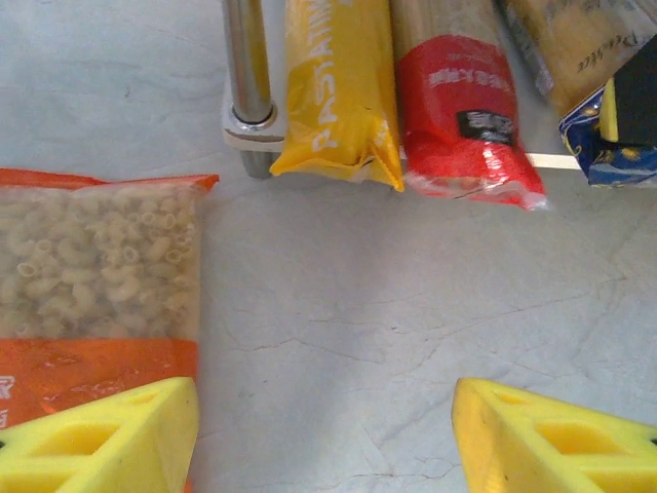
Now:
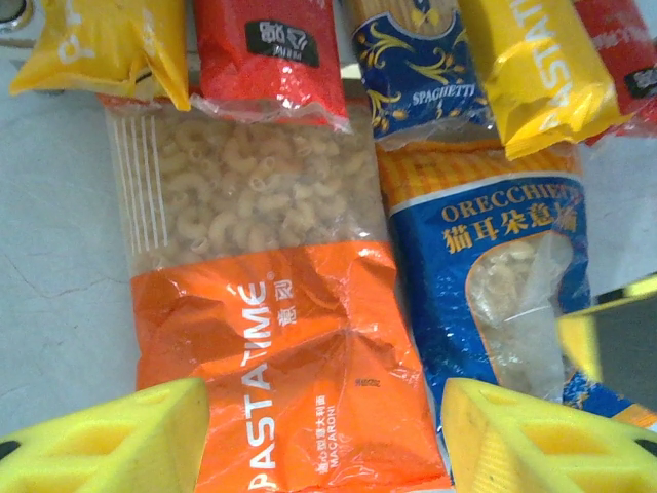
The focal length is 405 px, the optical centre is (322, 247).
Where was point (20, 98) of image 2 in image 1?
[239, 180]
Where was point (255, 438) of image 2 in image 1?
out of view
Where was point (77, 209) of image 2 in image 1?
[274, 273]
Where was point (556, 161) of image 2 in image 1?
out of view
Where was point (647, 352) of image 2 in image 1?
out of view
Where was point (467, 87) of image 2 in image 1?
out of view
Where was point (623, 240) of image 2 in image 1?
out of view
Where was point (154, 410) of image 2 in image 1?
on the gripper
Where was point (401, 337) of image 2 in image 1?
hidden
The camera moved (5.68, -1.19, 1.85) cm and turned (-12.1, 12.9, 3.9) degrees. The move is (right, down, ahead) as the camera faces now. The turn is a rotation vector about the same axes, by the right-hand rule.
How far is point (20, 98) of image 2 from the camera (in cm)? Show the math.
Match in image 1: (239, 180)
Lens distortion: small
Without the rotation = (239, 180) rotated by (12.1, -12.9, -3.9) degrees = (120, 88)
Disparity in x = 120 - 20 = 100 px
Pixels from centre = 120 - 322 = -202 px
Depth = (focal length * move right - pixels from centre * move ahead) / disparity = (405 * 5.68 - (-202) * 1.85) / 100 = (2300.4 - (-373.7)) / 100 = 2674.1 / 100 = 26.7 cm
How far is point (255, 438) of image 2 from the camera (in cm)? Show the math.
Match in image 1: out of view, so can't triangulate
Estimated depth ~ 22.4 cm
